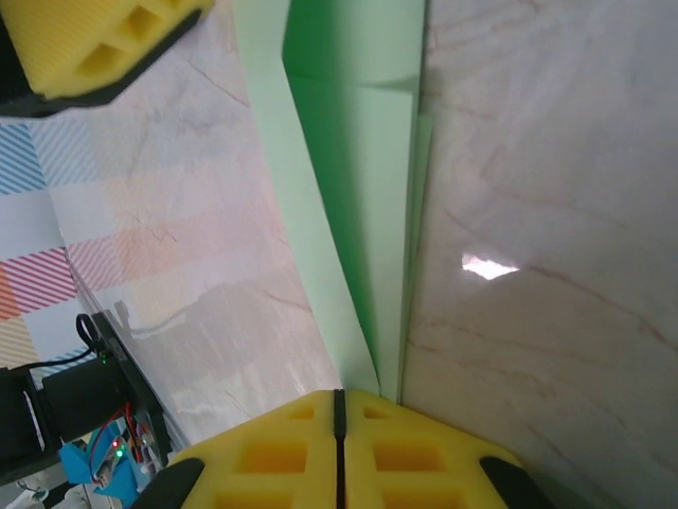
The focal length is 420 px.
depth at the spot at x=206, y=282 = 15.4cm
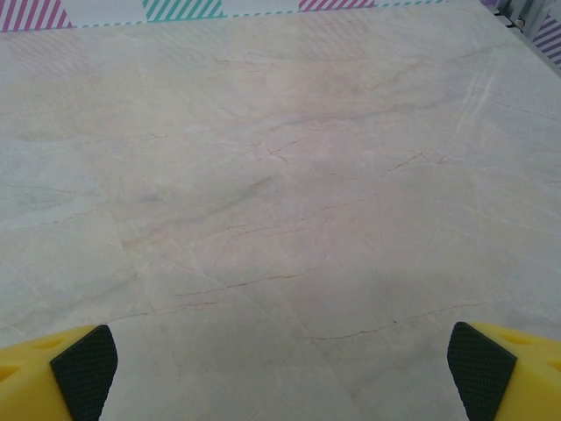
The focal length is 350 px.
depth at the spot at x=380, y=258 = 18.0cm
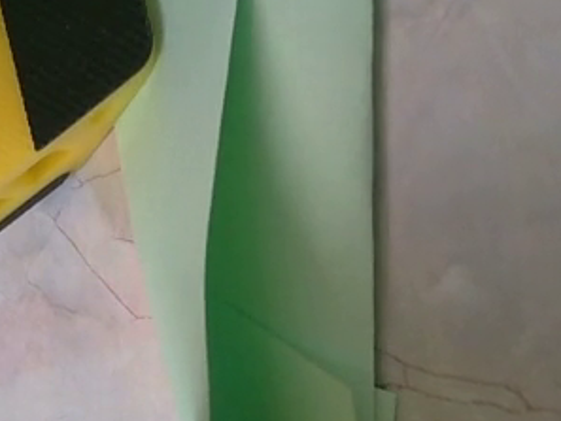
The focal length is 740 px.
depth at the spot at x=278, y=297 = 8.8cm
